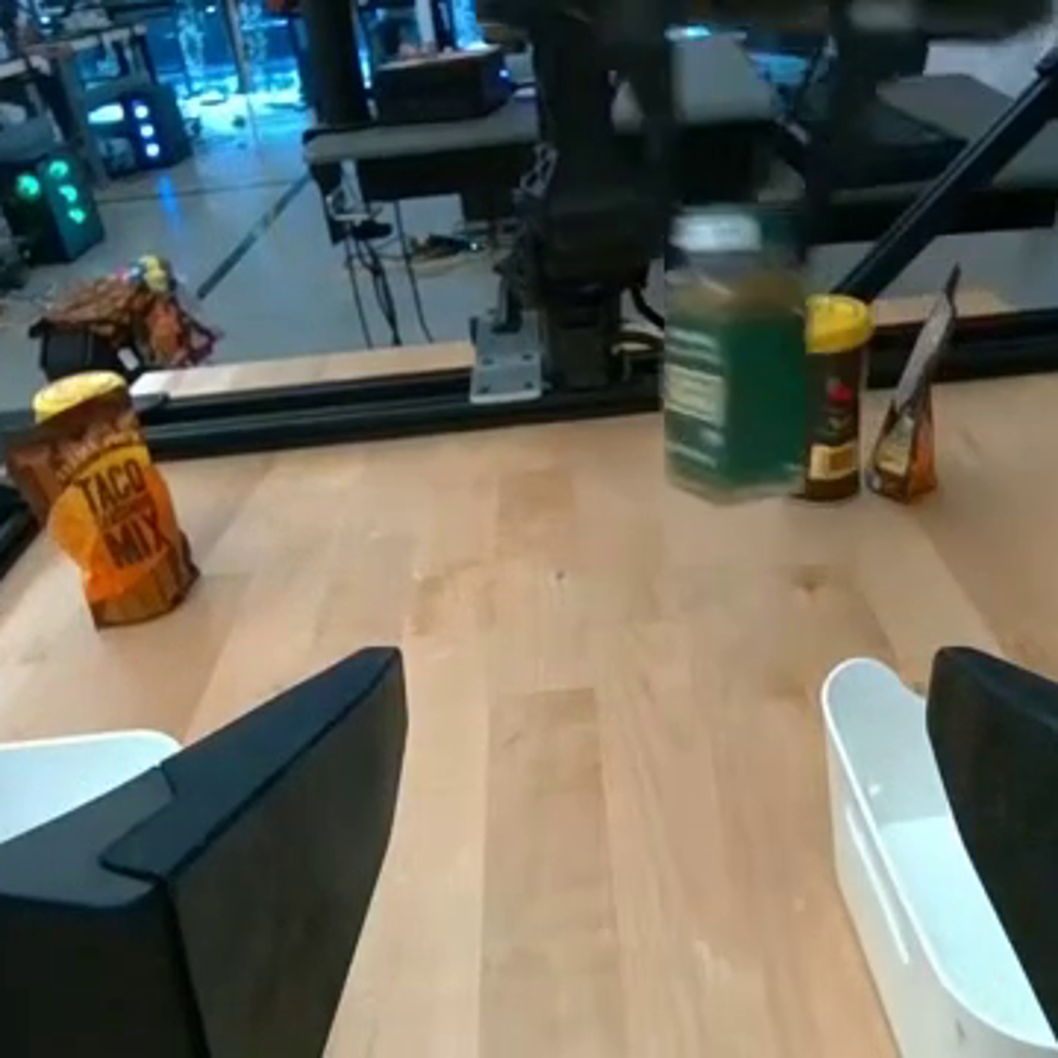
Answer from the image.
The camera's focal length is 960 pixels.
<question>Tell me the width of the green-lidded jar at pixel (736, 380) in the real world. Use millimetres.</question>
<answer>Best guess: 53 millimetres.</answer>
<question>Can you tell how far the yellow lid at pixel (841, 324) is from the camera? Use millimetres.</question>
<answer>Roughly 497 millimetres.</answer>
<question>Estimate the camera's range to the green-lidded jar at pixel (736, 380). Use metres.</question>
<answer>0.348 metres from the camera.</answer>
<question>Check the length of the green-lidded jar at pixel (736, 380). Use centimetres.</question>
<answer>Best guess, 10.4 centimetres.</answer>
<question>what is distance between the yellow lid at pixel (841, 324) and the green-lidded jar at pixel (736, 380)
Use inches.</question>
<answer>~7.0 inches</answer>
